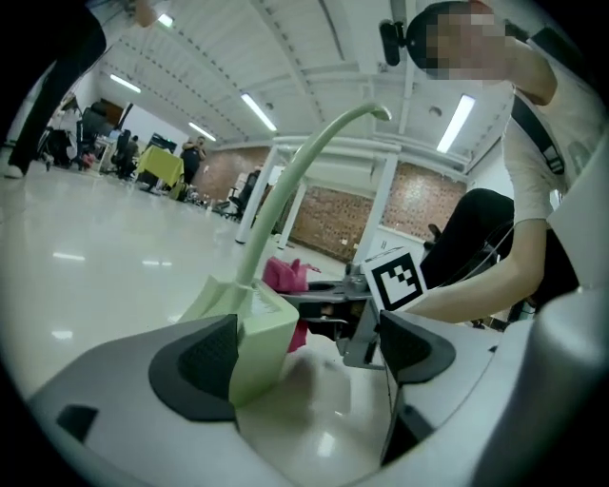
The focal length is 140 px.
Prompt: is the spot at pixel x=426, y=160 nearer to camera compared to the spot at pixel x=307, y=128
Return a boolean.
Response: True

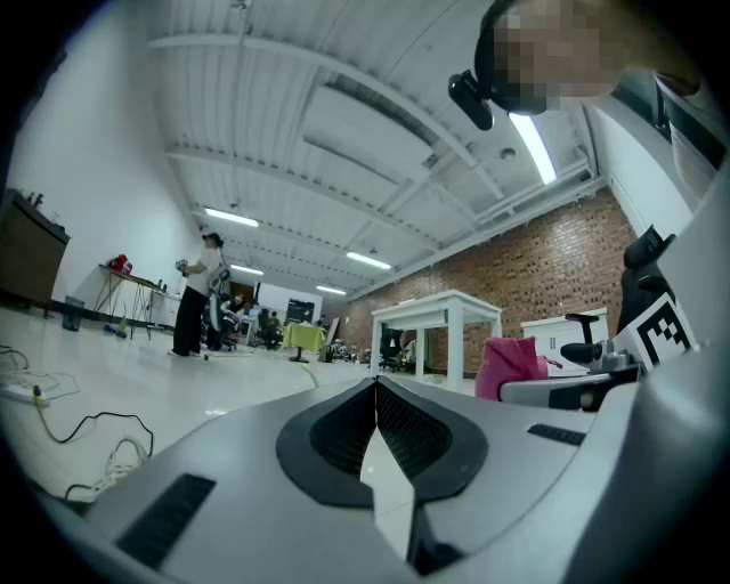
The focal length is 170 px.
Prompt: is the spot at pixel x=518, y=234 nearer to camera compared to the spot at pixel x=292, y=265
Return a boolean.
Response: True

